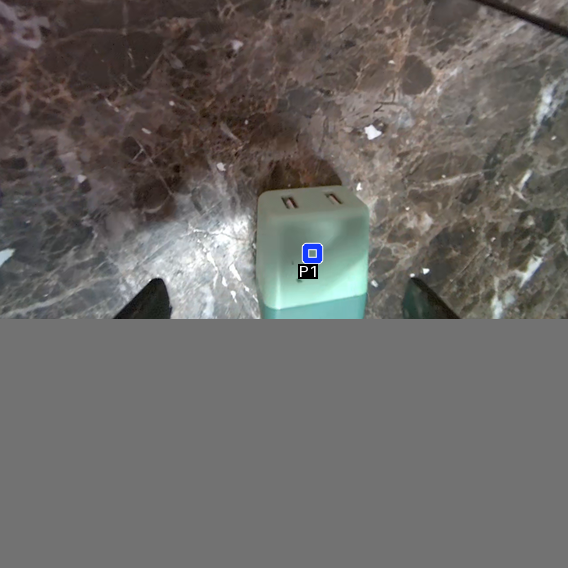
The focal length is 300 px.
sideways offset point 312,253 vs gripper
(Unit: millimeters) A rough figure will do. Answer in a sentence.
The left-right offset of point 312,253 with respect to the end effector is 10 millimetres right.
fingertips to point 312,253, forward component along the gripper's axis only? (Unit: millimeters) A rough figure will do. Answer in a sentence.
The gripper's remaining advance to be level with point 312,253 is 14 millimetres.
